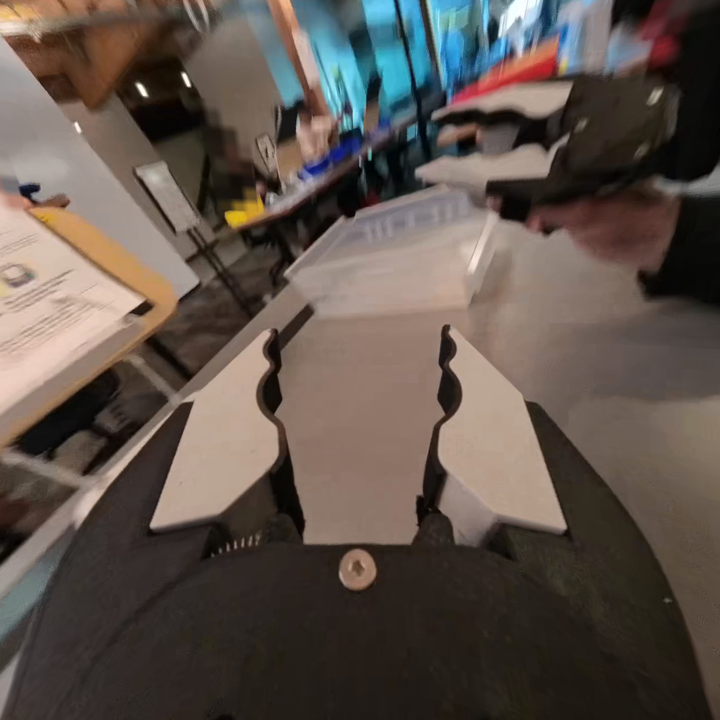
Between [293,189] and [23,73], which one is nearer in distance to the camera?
[293,189]

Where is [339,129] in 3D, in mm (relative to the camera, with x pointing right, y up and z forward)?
(-227, 2513, 3300)

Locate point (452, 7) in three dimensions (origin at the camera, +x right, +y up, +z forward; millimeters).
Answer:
(1533, 5826, 4990)

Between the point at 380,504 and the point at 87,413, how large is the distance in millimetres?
1683

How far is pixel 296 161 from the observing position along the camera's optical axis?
255.3cm

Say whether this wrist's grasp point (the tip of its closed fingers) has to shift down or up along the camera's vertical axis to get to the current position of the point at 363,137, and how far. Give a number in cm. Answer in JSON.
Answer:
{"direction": "up", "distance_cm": 239.1}

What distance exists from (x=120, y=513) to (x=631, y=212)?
1.083 feet

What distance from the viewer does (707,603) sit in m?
0.153

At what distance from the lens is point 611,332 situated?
289 mm

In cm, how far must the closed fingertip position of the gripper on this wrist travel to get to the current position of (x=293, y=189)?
300.3

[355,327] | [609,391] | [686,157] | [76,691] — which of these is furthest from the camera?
[355,327]

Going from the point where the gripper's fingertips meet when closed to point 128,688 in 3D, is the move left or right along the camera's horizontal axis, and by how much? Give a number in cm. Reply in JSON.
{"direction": "left", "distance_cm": 2.9}

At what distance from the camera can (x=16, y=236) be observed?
0.367 m

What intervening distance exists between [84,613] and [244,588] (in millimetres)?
26

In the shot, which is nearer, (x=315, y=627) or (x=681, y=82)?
(x=315, y=627)

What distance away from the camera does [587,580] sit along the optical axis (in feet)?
0.168

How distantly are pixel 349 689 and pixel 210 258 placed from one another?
2.194 m

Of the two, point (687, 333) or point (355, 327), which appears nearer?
point (687, 333)

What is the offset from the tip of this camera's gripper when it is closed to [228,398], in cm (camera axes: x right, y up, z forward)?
(-3.9, -2.7, -6.1)

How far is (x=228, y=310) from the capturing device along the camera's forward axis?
327.3 cm

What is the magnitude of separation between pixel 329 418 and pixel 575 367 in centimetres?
25.4

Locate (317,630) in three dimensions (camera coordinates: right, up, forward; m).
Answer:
(-0.006, -0.038, 0.043)

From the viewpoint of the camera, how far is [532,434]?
79 millimetres

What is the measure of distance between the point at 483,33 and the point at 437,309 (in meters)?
7.080

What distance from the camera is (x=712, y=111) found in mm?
162

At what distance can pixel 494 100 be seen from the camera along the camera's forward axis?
0.237m

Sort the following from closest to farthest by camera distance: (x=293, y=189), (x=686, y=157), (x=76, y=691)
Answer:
(x=76, y=691) → (x=686, y=157) → (x=293, y=189)
